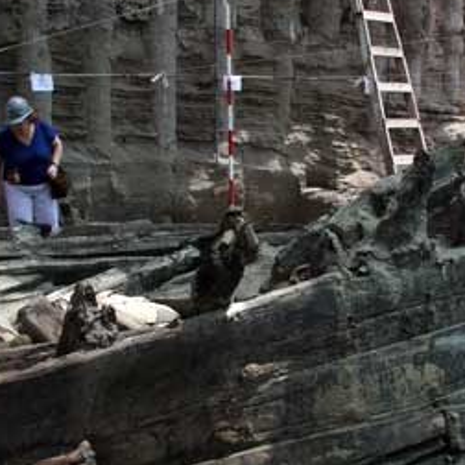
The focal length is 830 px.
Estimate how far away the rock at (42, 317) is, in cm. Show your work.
Edge pixels: (14, 320), (63, 320)
True span ≈ 18.9 cm
Span in pixels = 63 − 14 = 49 px
Distance = focal length × true span ÷ span in pixels = 830 × 18.9 ÷ 49 = 320.1 cm
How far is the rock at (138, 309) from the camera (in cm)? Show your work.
Edge pixels: (99, 304), (179, 314)
True span ≈ 31.2 cm
Span in pixels = √((179 − 99)² + (314 − 304)²) = 81 px
Distance = focal length × true span ÷ span in pixels = 830 × 31.2 ÷ 81 = 319.7 cm
